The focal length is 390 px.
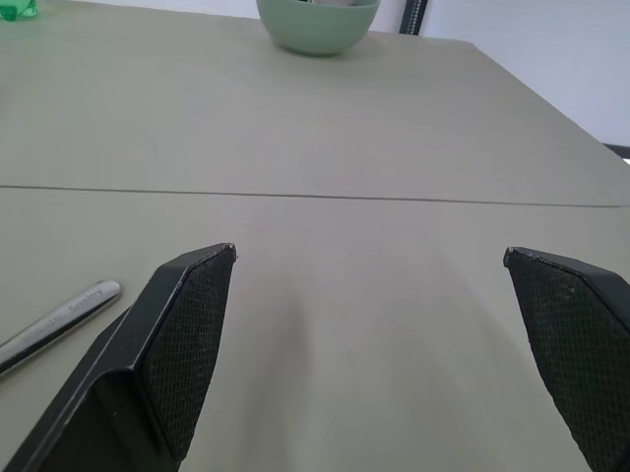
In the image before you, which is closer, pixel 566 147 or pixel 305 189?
pixel 305 189

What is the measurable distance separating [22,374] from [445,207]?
235 millimetres

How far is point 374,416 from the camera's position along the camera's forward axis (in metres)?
0.135

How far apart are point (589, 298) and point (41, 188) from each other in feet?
0.813

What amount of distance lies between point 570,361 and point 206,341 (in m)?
0.072

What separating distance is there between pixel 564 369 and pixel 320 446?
8.0cm

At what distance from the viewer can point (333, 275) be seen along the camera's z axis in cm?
18.6

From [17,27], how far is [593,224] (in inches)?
23.10

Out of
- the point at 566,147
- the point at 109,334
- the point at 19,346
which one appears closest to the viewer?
the point at 109,334

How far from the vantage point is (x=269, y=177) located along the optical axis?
0.826ft

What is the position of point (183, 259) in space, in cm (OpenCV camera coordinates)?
(-2.7, 0.5, 8.4)

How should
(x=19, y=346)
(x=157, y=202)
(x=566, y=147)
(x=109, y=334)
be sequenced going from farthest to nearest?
(x=566, y=147) > (x=157, y=202) > (x=19, y=346) > (x=109, y=334)

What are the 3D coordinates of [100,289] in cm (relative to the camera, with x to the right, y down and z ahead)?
(-8.8, 2.3, 16.2)

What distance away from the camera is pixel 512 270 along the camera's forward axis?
0.098 metres

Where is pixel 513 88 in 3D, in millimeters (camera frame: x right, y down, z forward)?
(264, -189, 498)

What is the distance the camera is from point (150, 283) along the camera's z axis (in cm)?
7.3

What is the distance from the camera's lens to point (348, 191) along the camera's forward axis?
0.253m

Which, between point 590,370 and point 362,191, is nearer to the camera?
point 590,370

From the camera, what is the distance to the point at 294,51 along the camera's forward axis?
0.480m

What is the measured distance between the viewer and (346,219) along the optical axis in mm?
229

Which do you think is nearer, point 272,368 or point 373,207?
point 272,368

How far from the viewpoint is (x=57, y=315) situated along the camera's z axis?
0.150 metres

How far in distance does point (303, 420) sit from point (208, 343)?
0.067 meters
